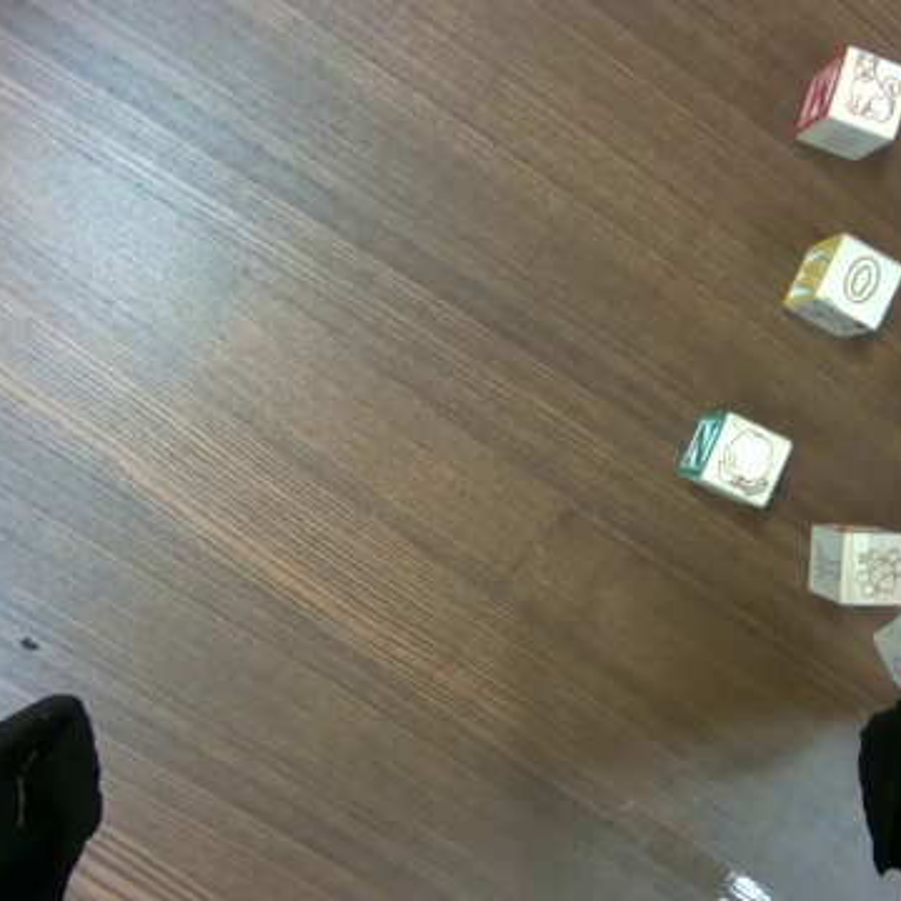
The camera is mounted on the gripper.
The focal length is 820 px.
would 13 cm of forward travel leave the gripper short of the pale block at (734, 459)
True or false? true
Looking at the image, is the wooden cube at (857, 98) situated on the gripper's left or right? The wooden cube at (857, 98)? right.
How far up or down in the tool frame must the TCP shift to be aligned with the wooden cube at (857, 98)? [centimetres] You'd move 5.7 cm up.
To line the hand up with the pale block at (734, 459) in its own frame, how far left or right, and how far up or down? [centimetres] It's 9.7 cm right and 7.5 cm down.
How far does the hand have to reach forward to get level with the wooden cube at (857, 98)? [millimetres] Around 288 mm forward.
